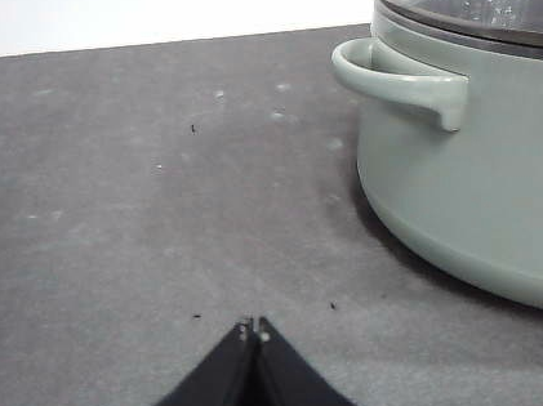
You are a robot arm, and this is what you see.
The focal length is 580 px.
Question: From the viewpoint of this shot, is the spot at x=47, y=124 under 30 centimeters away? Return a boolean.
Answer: false

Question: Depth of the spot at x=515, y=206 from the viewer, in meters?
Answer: About 0.259 meters from the camera.

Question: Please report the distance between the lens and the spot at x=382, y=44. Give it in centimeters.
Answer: It's roughly 29.7 centimeters from the lens.

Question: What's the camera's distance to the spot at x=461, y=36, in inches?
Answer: I'd estimate 9.9 inches.

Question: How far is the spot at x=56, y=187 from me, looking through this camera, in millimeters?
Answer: Maybe 437 millimeters.

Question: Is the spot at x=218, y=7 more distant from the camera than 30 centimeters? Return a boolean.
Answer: true

